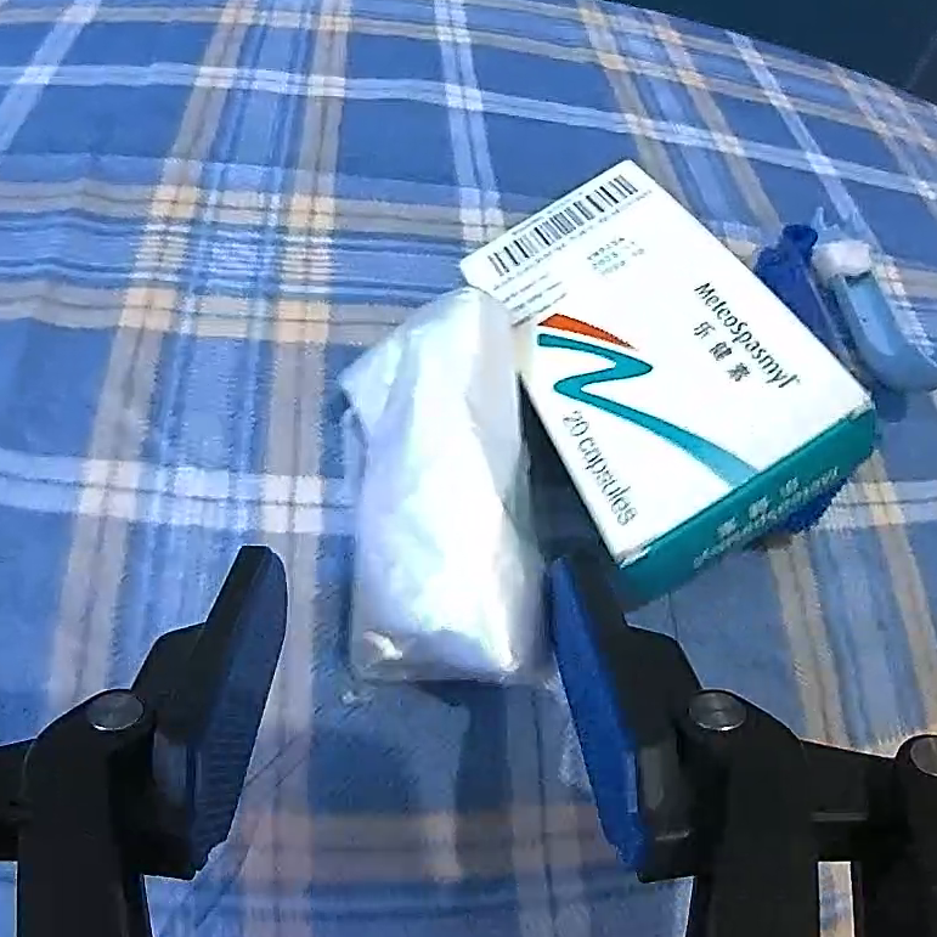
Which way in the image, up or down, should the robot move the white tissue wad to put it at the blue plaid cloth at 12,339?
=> up
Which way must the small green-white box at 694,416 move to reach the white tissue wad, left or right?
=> left
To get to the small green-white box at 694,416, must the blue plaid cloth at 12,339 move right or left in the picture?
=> right
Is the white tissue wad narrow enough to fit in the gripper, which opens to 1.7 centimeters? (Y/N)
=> N
